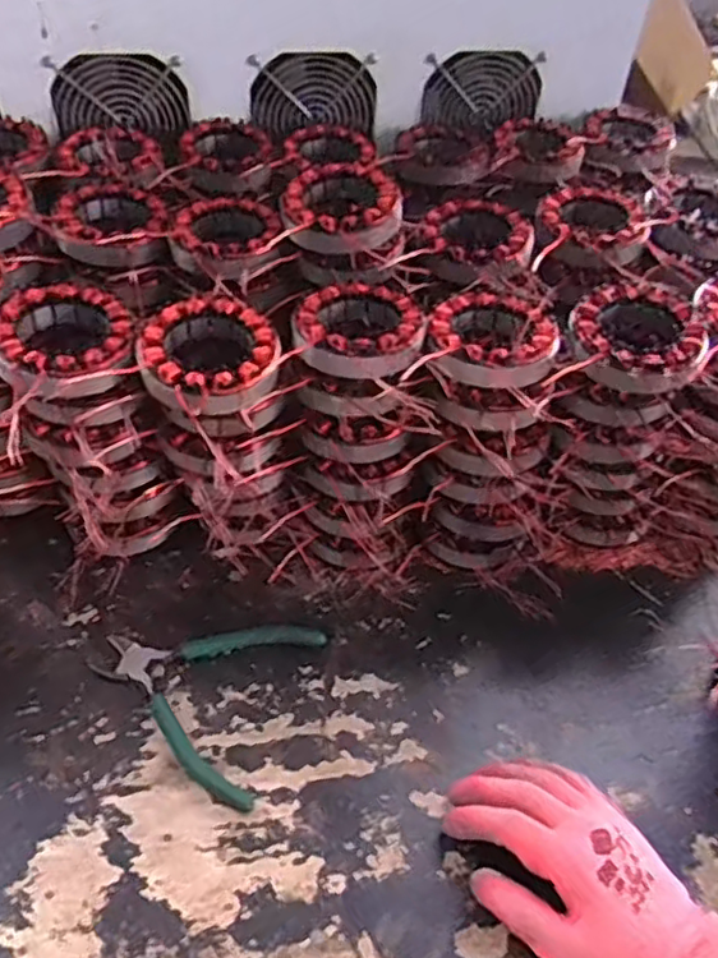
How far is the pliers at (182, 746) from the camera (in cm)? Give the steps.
Opposite edges: (110, 643), (327, 643)
Real size across the view ≈ 14.5 cm
Apparent size = 327 − 110 = 217 px
Focal length ≈ 790 px
Depth = focal length × real size ÷ apparent size = 790 × 14.5 ÷ 217 = 52.8 cm
